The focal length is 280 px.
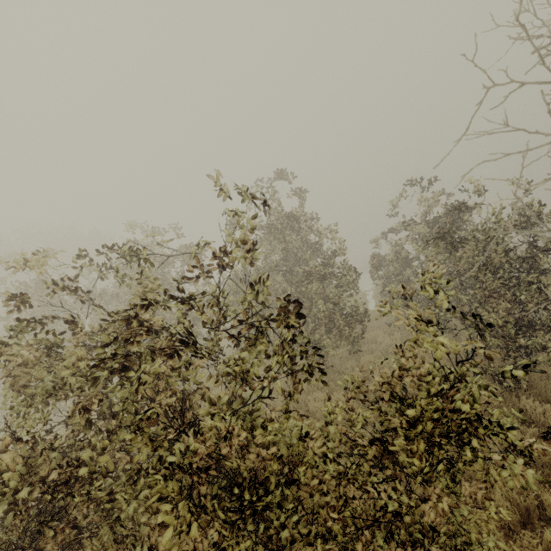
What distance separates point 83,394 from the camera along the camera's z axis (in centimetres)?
302

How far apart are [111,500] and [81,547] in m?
0.87

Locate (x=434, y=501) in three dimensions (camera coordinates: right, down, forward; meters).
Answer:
(0.87, 1.24, 1.51)

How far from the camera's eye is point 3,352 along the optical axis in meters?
2.80

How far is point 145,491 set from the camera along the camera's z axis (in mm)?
2051

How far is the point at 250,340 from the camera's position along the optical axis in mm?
2768

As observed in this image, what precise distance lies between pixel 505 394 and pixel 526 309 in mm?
1788

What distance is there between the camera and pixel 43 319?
12.0ft

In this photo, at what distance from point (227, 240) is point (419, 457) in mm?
2107

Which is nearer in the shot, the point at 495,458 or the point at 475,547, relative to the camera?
the point at 495,458

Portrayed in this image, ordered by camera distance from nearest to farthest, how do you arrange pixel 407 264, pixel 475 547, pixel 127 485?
pixel 475 547, pixel 127 485, pixel 407 264

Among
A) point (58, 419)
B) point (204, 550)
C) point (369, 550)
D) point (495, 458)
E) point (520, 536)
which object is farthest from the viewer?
point (58, 419)

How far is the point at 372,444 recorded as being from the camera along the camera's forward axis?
1.76 m

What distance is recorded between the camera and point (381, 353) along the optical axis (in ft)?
33.4

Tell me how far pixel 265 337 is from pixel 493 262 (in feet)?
17.3

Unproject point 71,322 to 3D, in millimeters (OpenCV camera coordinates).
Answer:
(-2216, 511, 2998)

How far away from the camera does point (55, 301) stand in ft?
36.6

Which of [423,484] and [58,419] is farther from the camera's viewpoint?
[58,419]

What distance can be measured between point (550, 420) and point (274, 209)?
26.1 ft

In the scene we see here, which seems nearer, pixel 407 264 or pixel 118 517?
pixel 118 517
